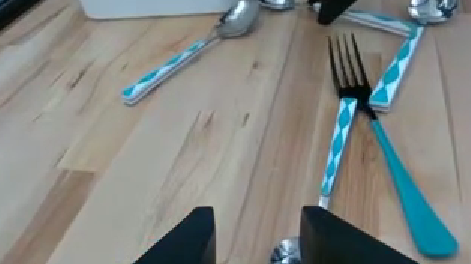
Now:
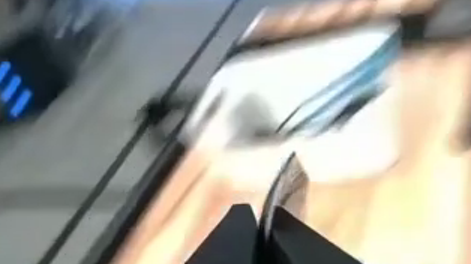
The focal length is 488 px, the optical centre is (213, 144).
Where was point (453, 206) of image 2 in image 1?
[282, 29]
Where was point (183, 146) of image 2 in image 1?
out of view
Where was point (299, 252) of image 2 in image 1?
on the gripper
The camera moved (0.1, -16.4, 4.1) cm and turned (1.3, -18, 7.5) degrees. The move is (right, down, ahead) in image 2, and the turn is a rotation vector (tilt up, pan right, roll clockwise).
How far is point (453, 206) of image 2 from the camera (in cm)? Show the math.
Match in image 1: (282, 29)
Lens distortion: small
Corrected for the turn = (282, 29) rotated by (-1.3, 18, -7.5) degrees = (433, 11)
Shift in y = 11 - 206 = -195 px
Pixels from centre = 11 - 144 = -133 px
Depth = (focal length × move down - pixels from centre × move ahead) / shift = (488 × (-16.4) - (-133) × 4.1) / (-195) = (-8003.2 - (-545.3)) / (-195) = -7457.9 / (-195) = 38.2 cm
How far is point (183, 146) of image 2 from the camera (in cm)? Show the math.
Match in image 1: out of view, so can't triangulate
Depth ≈ 61.4 cm
